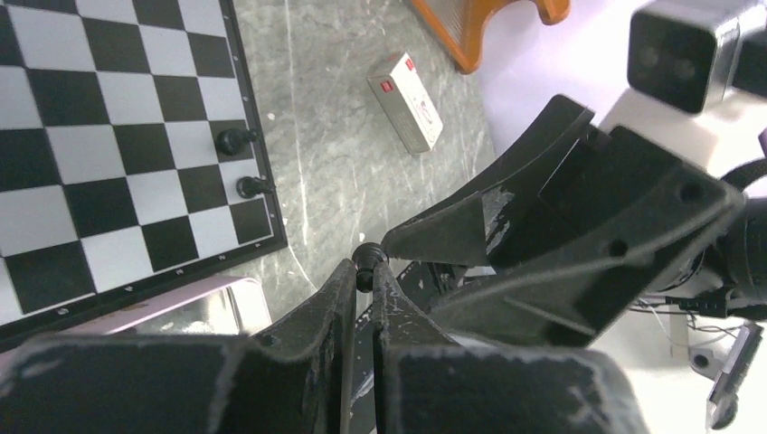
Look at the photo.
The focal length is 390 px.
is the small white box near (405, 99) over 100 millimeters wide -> No
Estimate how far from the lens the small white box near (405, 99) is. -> Roughly 18.0 inches
